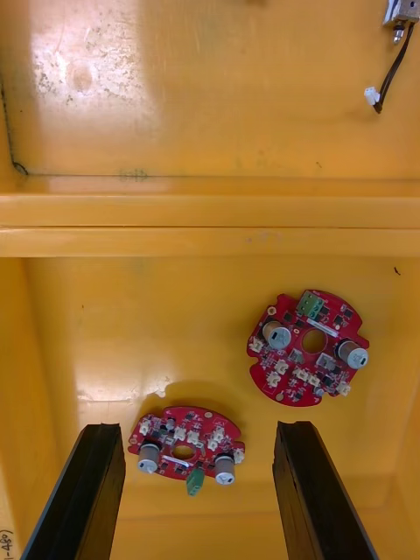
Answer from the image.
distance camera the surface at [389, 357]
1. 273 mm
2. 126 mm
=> 1. 273 mm
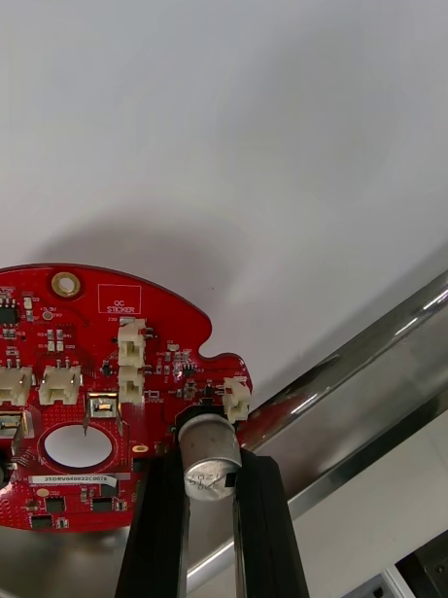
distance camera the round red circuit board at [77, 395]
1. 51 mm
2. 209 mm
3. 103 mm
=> 3. 103 mm
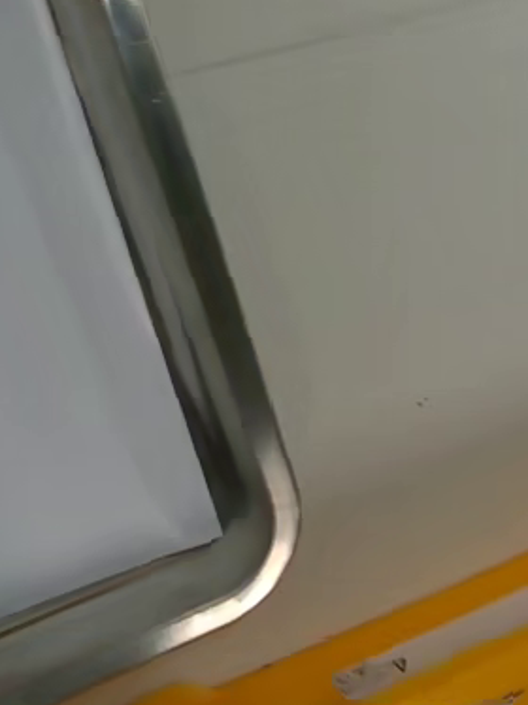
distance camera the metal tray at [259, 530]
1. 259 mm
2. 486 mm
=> 1. 259 mm
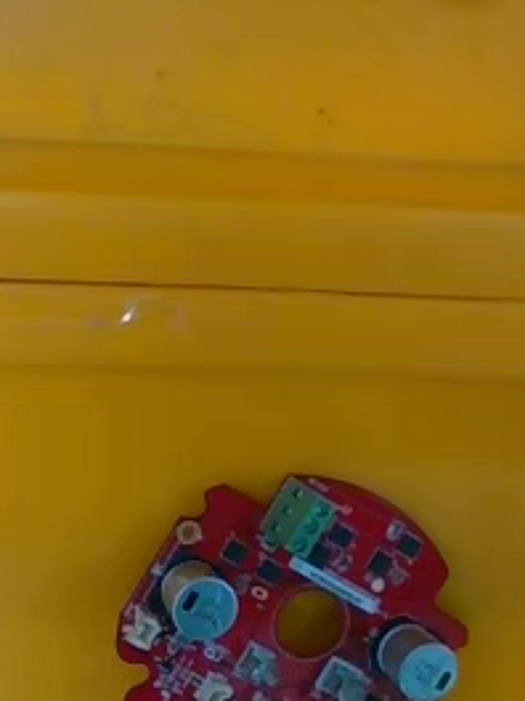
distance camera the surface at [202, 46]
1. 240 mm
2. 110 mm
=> 1. 240 mm
